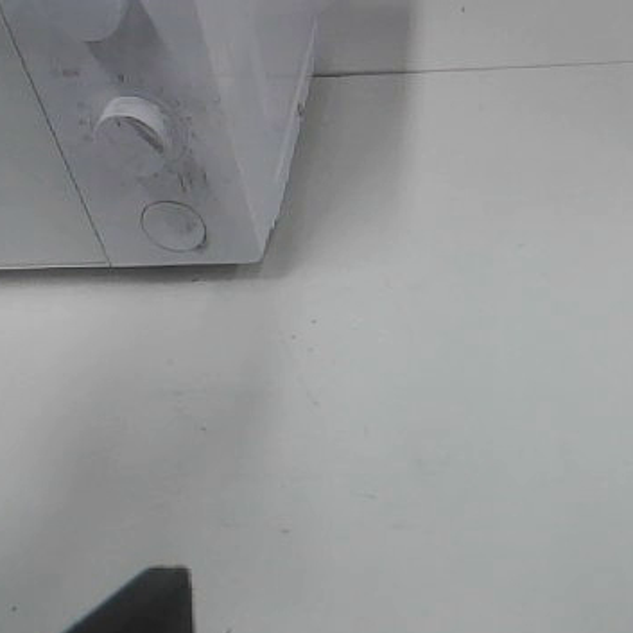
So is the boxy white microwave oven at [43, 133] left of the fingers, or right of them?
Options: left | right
left
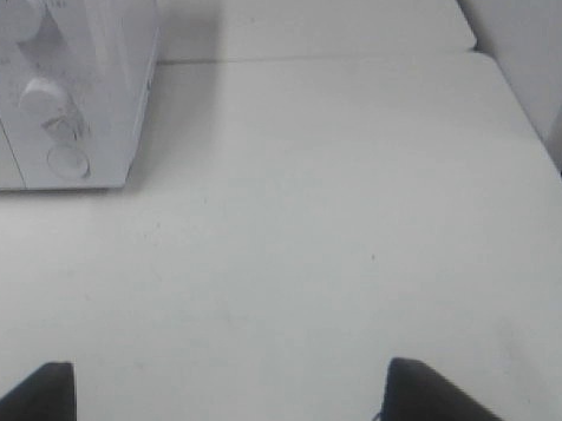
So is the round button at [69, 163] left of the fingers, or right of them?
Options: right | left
left
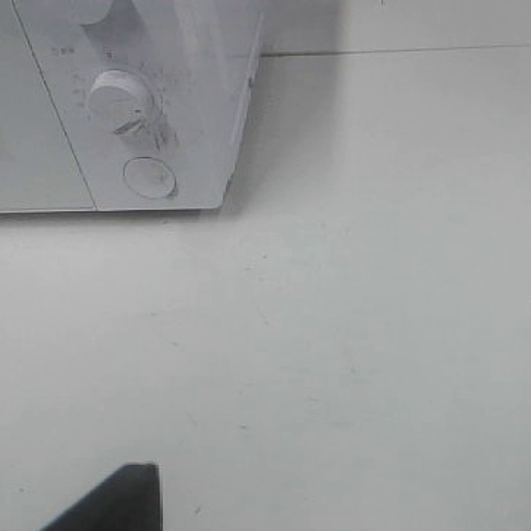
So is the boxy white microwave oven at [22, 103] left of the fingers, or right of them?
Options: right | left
left
